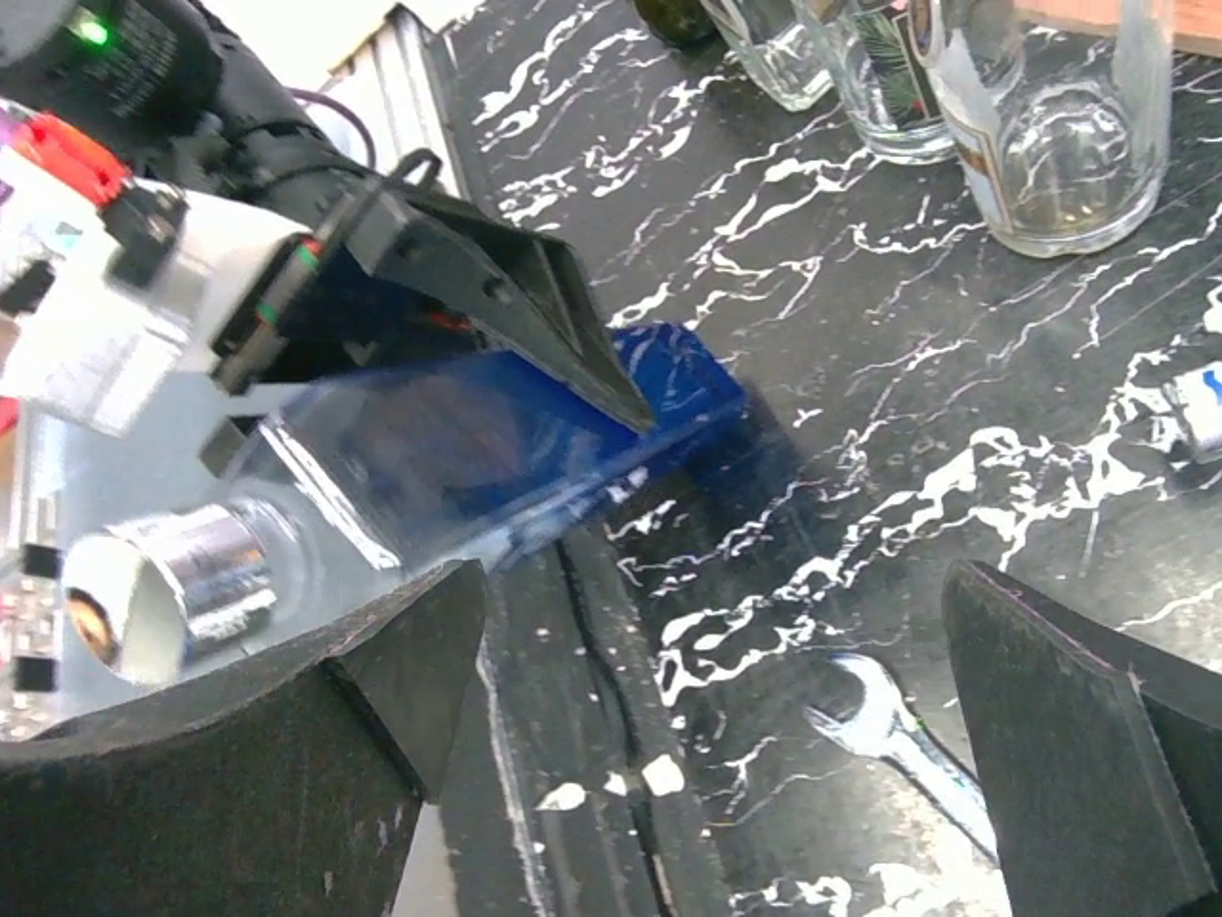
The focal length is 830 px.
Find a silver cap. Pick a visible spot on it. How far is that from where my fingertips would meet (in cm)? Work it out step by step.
Where the fingertips would meet: at (712, 573), depth ≈ 14.9 cm
Silver cap: at (167, 577), depth ≈ 16.3 cm
Ahead = object depth − fingertip depth = 16.3 − 14.9 = 1.4 cm
Right of the fingertips ≈ -10.9 cm
Down from the fingertips ≈ 0.3 cm
Total distance = √(ahead² + right² + down²) = √(1.4² + (-10.9)² + 0.3²) = 11.0 cm
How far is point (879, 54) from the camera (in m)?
0.38
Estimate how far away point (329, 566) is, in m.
0.18
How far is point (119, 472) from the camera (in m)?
0.72
